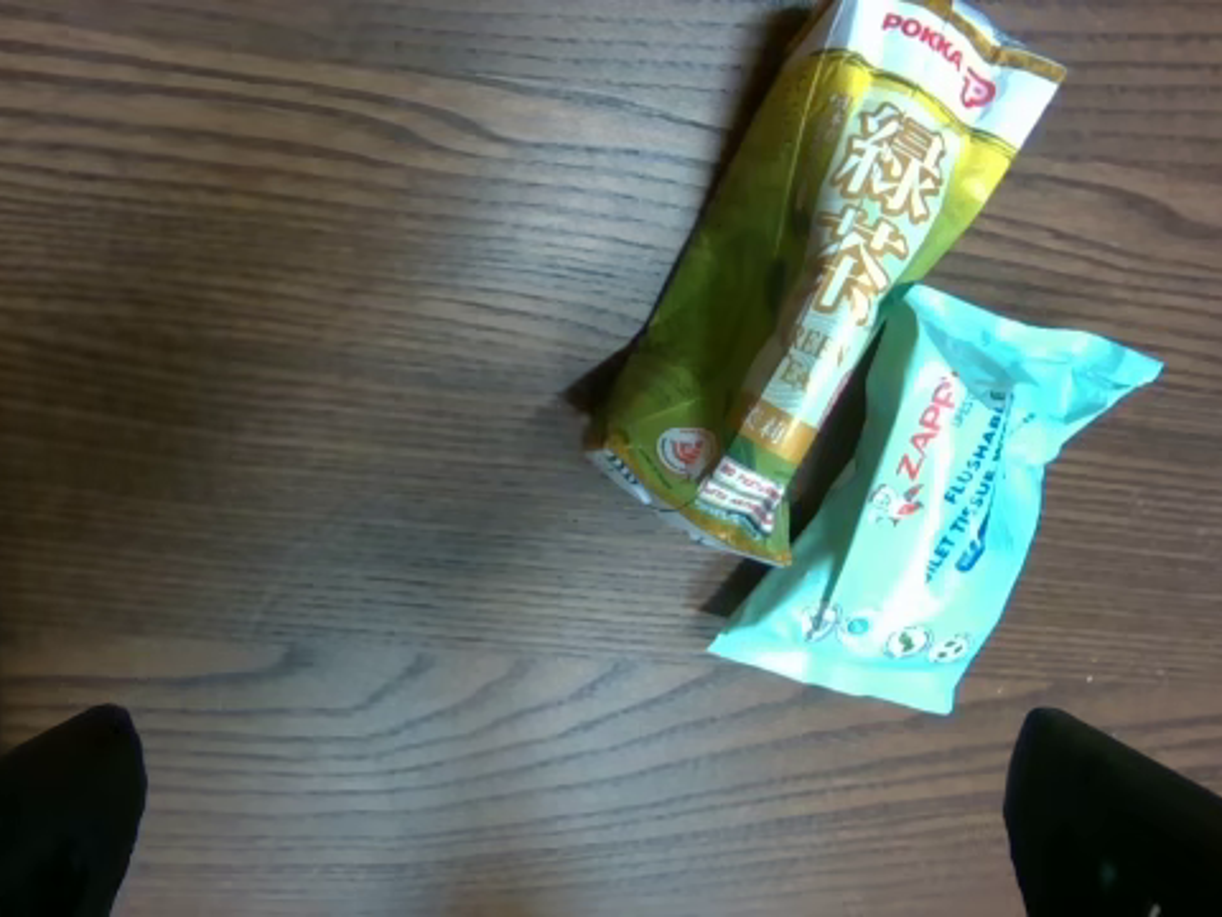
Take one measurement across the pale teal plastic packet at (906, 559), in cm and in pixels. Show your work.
Real size: about 11.7 cm
Endpoints: (837, 691), (1031, 327)
Size in the image = sqrt((1031 - 837)^2 + (691 - 327)^2) = 412 px
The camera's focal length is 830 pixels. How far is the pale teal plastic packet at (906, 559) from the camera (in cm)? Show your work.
Depth = focal length * real size / size in the image = 830 * 11.7 / 412 = 23.6 cm
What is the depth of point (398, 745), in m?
0.262
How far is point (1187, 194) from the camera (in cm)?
23.7
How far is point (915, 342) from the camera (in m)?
0.209
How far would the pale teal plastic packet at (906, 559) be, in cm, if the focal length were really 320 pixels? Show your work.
Depth = focal length * real size / size in the image = 320 * 11.7 / 412 = 9.1 cm
